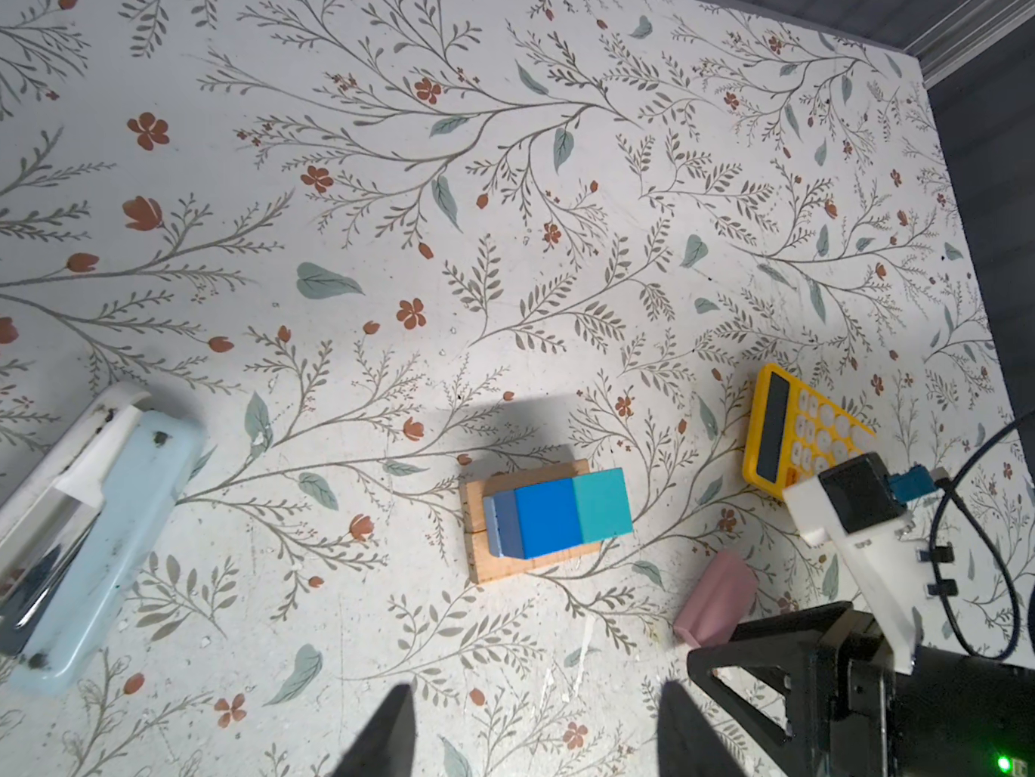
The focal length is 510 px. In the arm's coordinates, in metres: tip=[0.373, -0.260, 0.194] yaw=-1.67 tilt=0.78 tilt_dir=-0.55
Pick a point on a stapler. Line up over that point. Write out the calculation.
Stapler: pixel (52, 534)
Where the gripper would land: (386, 611)
Error right in the image ≈ -0.126 m
Error up in the image ≈ 0.034 m
Image right, in the arm's axes = (cos(yaw), sin(yaw)) = (cos(-1.67), sin(-1.67)) = (-0.099, -0.995)
Image up, in the arm's axes = (-sin(yaw), cos(yaw)) = (0.995, -0.099)
Move = error right × image right + error up × image up = -0.126 × (-0.099, -0.995) + 0.034 × (0.995, -0.099) = (0.046, 0.122) m
Goal = tip + move = (0.373, -0.260) + (0.046, 0.122) = (0.419, -0.138) m
Distance to move = √(0.046² + 0.122²) = 0.130 m
Already lined up (within 0.02 m)? 0.130 ≥ 0.02, so no
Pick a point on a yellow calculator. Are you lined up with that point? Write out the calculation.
Yellow calculator: pixel (801, 431)
Where the gripper would land: (386, 611)
Error right in the image ≈ 0.284 m
Error up in the image ≈ 0.104 m
Image right, in the arm's axes = (cos(yaw), sin(yaw)) = (cos(-1.67), sin(-1.67)) = (-0.099, -0.995)
Image up, in the arm's axes = (-sin(yaw), cos(yaw)) = (0.995, -0.099)
Move = error right × image right + error up × image up = 0.284 × (-0.099, -0.995) + 0.104 × (0.995, -0.099) = (0.075, -0.293) m
Goal = tip + move = (0.373, -0.260) + (0.075, -0.293) = (0.448, -0.553) m
Distance to move = √(0.075² + (-0.293)²) = 0.302 m
Lined up (within 0.02 m)? 0.302 ≥ 0.02, so no
